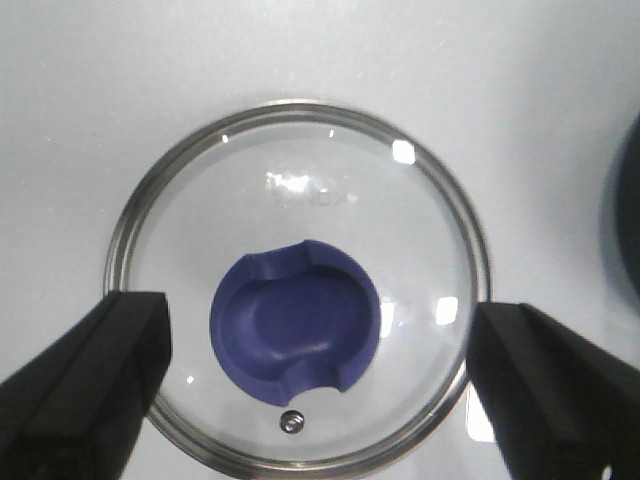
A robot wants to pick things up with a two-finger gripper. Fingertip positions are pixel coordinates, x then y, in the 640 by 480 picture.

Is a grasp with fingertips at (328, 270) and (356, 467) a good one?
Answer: No

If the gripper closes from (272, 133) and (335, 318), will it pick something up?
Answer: No

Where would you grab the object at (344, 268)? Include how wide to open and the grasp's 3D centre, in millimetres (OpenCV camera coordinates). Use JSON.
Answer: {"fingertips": [[198, 290], [397, 324]], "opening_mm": 82, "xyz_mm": [-9, 36, 199]}

